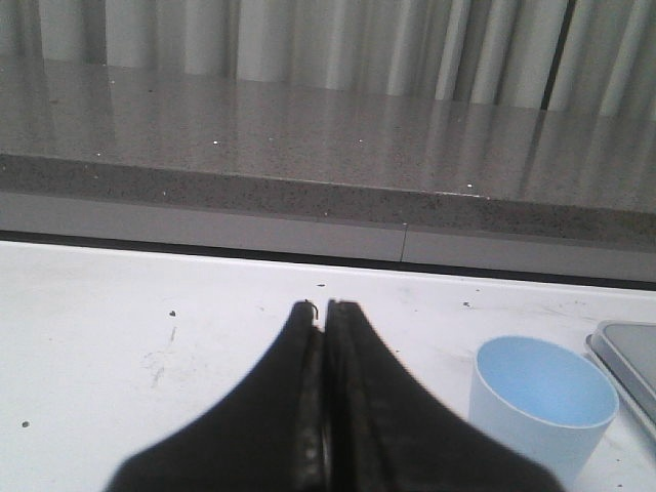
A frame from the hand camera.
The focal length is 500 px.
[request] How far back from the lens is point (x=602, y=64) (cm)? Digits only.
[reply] 109.1
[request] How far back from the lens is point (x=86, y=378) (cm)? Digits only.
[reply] 36.2
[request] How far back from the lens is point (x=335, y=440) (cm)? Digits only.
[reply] 8.1
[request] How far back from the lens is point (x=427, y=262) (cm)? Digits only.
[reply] 56.0
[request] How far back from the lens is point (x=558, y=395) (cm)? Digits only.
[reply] 31.3
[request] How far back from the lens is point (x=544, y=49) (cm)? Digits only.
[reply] 106.2
